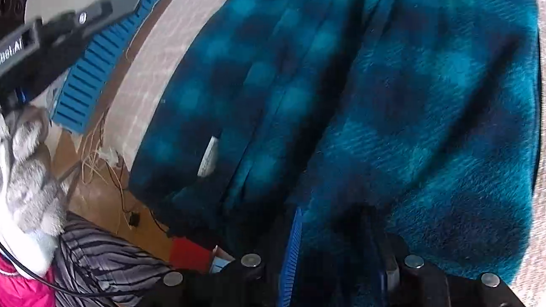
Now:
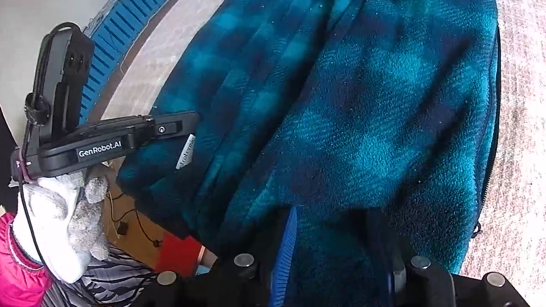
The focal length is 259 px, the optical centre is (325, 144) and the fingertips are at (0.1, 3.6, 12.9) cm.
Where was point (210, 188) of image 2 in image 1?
[238, 196]
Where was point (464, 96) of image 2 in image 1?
[516, 102]
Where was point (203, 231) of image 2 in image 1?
[236, 244]
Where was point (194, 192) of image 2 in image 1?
[220, 200]
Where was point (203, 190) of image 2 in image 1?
[230, 198]
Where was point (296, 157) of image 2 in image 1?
[339, 173]
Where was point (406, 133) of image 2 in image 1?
[460, 143]
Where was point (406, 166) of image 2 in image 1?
[461, 181]
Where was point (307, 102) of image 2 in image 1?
[347, 110]
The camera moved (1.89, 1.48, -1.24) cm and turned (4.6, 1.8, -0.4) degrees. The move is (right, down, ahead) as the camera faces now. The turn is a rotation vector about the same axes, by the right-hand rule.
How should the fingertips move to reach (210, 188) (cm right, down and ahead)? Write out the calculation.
Match in image 1: (238, 196)
Lens distortion: small
Corrected for the turn = (238, 196) rotated by (-4.6, -1.8, 0.4) degrees = (227, 218)
Shift in y = 218 - 188 = 30 px
Pixels from centre = 218 - 144 = 74 px
Depth = (focal length * move down - pixels from centre * move ahead) / shift = (259 * 1.48 - 74 * (-1.24)) / 30 = (383.32 - (-91.76)) / 30 = 475.08 / 30 = 15.8 cm
Right of the camera ≈ -7.7 cm
Down from the camera ≈ 2.9 cm
From the fingertips = (right, down, depth) - fingertips = (-7.7, 2.9, 15.8) - (0.1, 3.6, 12.9) = (-7.8, -0.7, 2.9) cm
Between the fingers? no
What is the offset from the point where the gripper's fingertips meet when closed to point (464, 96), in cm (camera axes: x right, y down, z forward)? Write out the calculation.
Match in image 1: (516, 102)
Lens distortion: too large to triangulate
Estimated depth ≈ 11.6 cm
Right of the camera ≈ 7.0 cm
Down from the camera ≈ -2.4 cm
From the fingertips = (right, down, depth) - fingertips = (7.0, -2.4, 11.6) - (0.1, 3.6, 12.9) = (6.9, -6.0, -1.3) cm
Between the fingers? no
